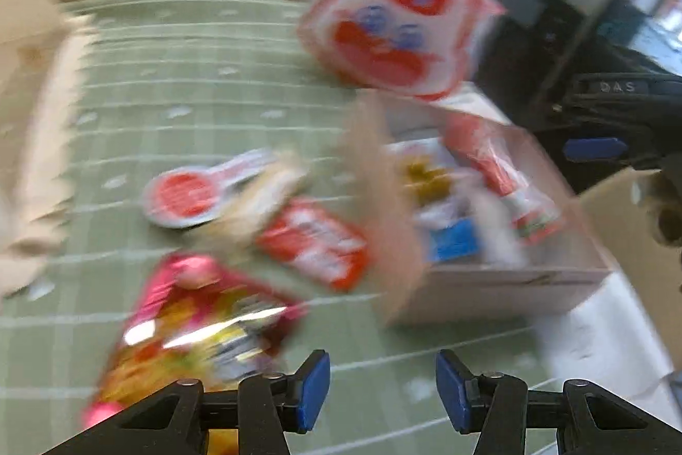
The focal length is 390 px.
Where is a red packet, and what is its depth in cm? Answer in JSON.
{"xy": [318, 249], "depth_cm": 27.7}
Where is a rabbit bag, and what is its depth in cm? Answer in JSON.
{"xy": [395, 21], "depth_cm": 37.6}
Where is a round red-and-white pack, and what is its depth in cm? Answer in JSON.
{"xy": [193, 192], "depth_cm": 25.6}
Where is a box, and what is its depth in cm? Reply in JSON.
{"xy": [509, 285], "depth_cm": 25.7}
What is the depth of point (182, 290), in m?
0.211
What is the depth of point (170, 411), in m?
0.081
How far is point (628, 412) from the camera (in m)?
0.072
